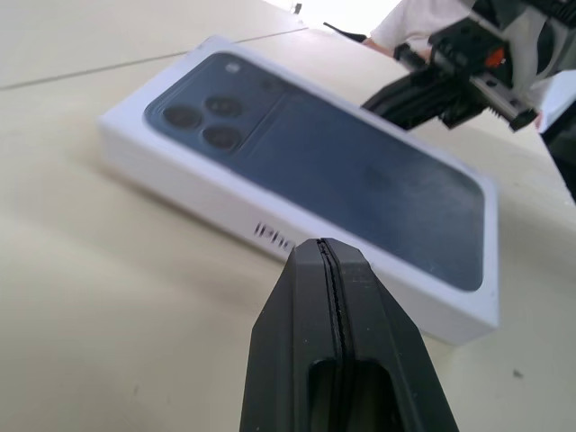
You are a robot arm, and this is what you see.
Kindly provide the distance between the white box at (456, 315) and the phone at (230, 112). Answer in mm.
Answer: approx. 124 mm
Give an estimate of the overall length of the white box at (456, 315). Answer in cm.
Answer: approx. 17.0 cm
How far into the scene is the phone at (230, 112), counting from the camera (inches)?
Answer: approx. 6.1 in
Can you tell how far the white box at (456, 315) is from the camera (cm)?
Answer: approx. 13.1 cm
